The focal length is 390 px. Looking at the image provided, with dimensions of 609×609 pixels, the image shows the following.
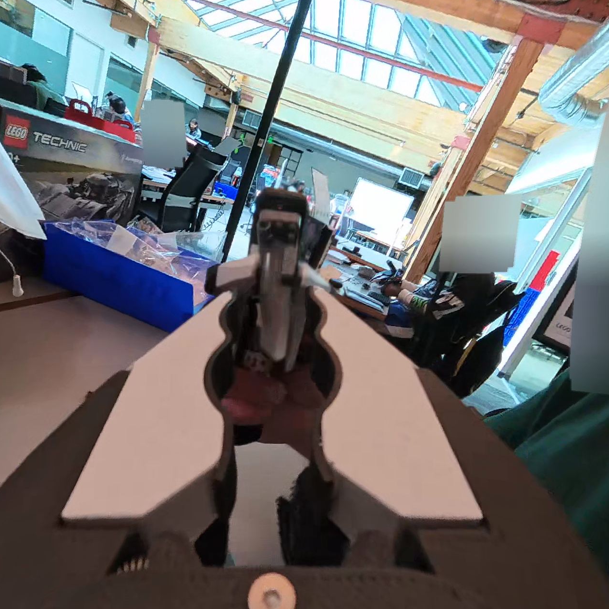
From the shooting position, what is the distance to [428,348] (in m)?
2.140

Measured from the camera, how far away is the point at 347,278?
245.5 centimetres

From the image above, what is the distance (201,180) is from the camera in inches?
106.98

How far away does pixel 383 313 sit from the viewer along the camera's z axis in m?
1.884

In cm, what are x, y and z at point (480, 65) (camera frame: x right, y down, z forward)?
(208.5, -284.3, 510.3)

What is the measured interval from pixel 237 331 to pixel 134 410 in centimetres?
4.9

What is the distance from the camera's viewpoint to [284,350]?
21.7 cm

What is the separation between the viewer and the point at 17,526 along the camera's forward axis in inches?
2.17

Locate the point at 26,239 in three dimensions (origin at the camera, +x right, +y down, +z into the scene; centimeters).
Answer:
(-45.8, -10.3, 60.9)

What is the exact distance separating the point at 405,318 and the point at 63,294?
1871 millimetres

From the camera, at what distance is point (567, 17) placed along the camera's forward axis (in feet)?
11.833

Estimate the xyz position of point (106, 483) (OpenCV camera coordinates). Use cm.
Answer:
(-3.5, 3.1, 6.3)

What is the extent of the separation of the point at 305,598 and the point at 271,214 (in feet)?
0.628

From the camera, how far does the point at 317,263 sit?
209.2 cm

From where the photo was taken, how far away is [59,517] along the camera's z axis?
0.057m

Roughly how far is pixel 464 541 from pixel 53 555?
2.44 inches
